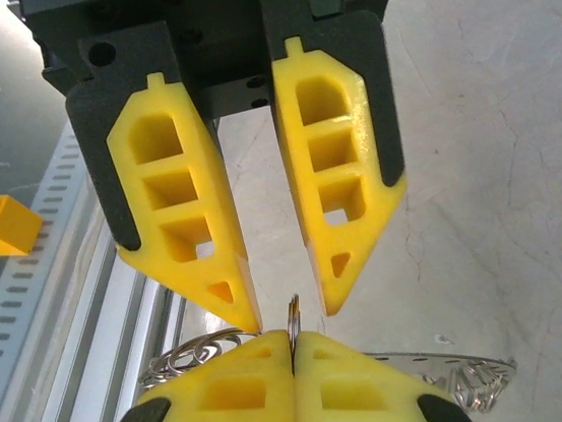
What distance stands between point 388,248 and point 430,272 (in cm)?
3.0

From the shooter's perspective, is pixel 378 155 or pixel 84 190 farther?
pixel 84 190

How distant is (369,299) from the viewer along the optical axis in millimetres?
253

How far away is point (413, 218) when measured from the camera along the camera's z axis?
0.900 feet

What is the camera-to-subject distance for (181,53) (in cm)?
10.2

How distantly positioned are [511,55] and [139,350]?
369 mm

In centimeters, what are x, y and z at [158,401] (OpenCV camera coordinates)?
(-2.0, 3.0, 6.4)

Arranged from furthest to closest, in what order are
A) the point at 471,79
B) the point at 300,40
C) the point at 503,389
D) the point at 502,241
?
the point at 471,79 → the point at 502,241 → the point at 503,389 → the point at 300,40

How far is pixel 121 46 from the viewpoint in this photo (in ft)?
0.299

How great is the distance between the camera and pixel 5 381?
0.868 ft

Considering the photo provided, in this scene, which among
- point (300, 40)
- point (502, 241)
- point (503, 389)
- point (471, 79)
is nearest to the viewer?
point (300, 40)

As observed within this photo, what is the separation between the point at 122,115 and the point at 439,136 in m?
0.267

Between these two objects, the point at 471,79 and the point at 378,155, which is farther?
the point at 471,79

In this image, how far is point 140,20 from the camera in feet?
0.306

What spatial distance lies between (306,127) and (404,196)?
21.0cm

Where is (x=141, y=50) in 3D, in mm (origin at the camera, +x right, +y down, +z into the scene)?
(-32, -37, 91)

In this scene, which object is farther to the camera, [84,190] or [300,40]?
[84,190]

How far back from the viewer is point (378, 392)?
0.068 meters

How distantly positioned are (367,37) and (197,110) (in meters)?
0.045

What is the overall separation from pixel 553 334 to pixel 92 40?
266 mm

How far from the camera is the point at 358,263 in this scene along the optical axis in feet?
0.316

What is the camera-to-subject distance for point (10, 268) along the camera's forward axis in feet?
1.001

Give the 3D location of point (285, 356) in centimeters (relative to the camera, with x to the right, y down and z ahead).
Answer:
(0.1, 2.8, 7.8)
